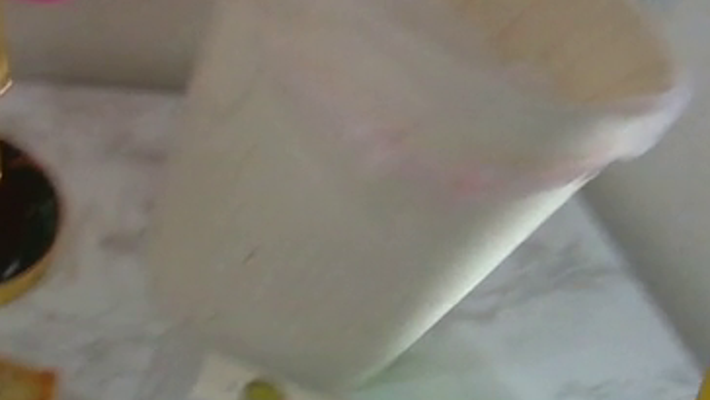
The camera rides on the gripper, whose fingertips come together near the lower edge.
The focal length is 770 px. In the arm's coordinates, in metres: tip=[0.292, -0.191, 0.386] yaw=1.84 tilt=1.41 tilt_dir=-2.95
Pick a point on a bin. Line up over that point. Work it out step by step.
Bin: pixel (363, 143)
Going straight down, the gripper lands: below the picture
Gap right in the picture ≈ 0.071 m
Gap up in the picture ≈ 0.227 m
Picture right, in the arm's axes = (cos(yaw), sin(yaw)) = (cos(1.84), sin(1.84)) = (-0.266, 0.964)
Picture up, in the arm's axes = (-sin(yaw), cos(yaw)) = (-0.964, -0.266)
Move = gap right · picture right + gap up · picture up = 0.071 · (-0.266, 0.964) + 0.227 · (-0.964, -0.266) = (-0.238, 0.008) m
Target = tip + move = (0.292, -0.191) + (-0.238, 0.008) = (0.054, -0.183) m
Distance to move = √((-0.238)² + 0.008²) = 0.238 m
Lined up before the move (within 0.02 m)? 0.238 ≥ 0.02, so no
